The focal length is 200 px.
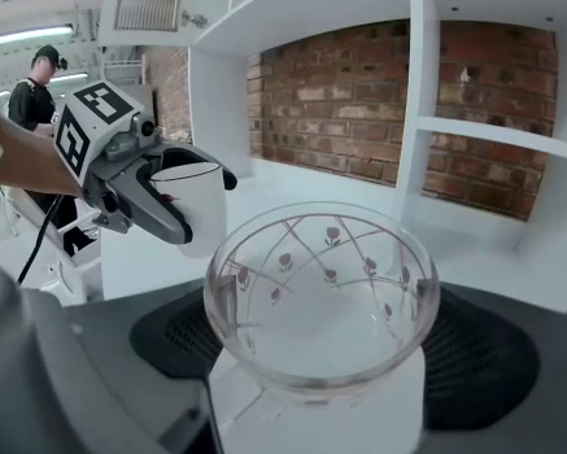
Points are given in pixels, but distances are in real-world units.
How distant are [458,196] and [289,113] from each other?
670mm

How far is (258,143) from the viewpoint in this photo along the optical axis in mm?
921

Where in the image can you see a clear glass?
(321, 288)

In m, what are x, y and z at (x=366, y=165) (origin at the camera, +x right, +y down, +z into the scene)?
(0.261, -0.193, 0.564)

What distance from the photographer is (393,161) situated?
49.2 centimetres

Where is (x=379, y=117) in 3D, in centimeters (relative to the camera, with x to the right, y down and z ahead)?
(27.1, -31.3, 46.3)

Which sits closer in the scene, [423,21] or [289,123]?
[423,21]

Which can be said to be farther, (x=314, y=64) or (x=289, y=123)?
(x=289, y=123)

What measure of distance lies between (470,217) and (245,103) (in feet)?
2.959

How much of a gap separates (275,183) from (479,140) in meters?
0.710

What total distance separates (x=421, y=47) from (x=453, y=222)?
40.1 cm

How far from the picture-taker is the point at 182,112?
154.4 cm

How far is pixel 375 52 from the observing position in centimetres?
37.5

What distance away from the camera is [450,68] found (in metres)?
0.266

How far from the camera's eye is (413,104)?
0.169 m

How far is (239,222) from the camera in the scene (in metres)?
0.551

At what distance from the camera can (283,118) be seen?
0.740m

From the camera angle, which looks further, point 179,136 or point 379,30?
point 179,136
